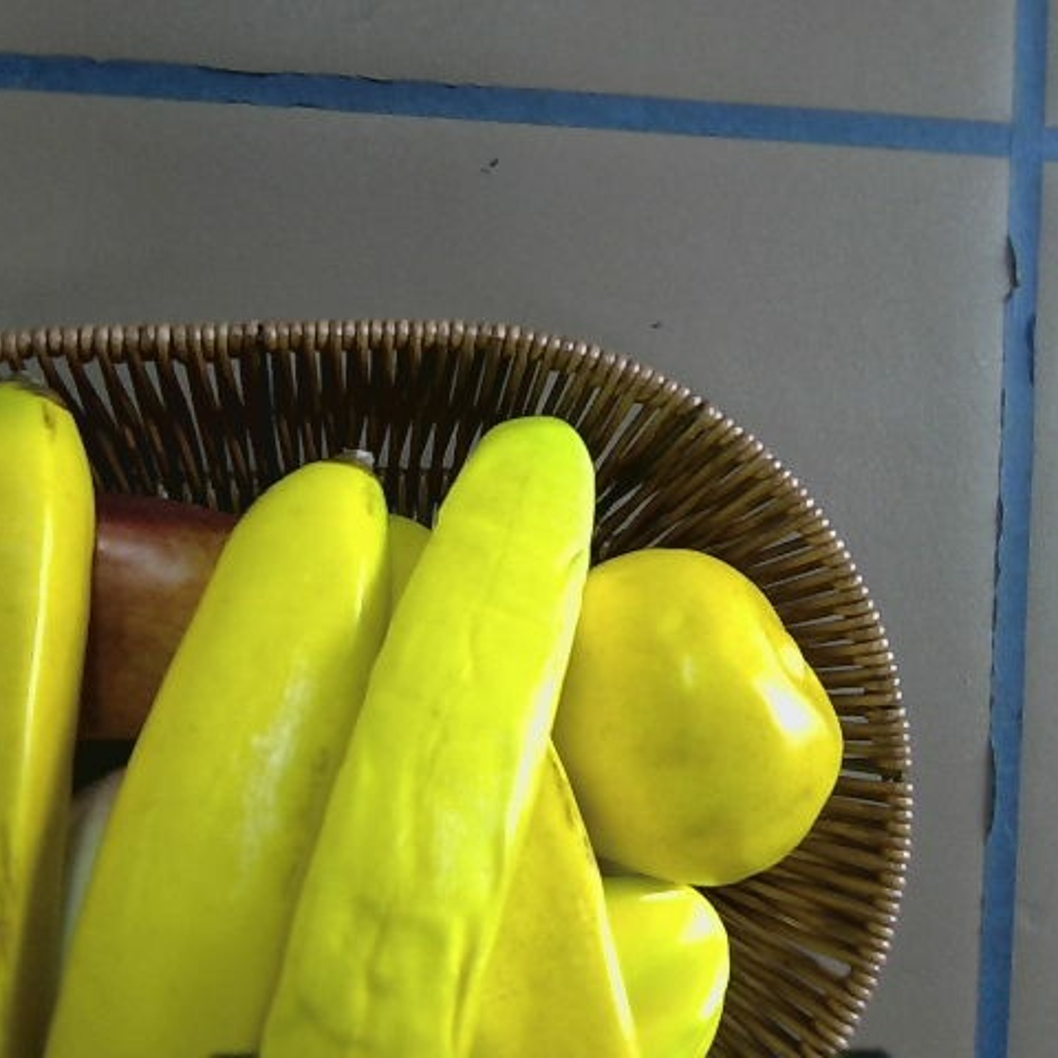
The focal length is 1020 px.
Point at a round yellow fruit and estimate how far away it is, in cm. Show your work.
Location: (697, 737)
Edges: (629, 554), (750, 873)
Span in pixels = sqrt((750 - 629)^2 + (873 - 554)^2) = 341 px
Physical span ≈ 7.4 cm
Distance = focal length * physical span / span in pixels = 1020 * 7.4 / 341 = 22.1 cm
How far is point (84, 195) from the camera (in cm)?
27.6
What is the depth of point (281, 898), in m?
0.171
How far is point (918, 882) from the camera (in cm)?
29.8
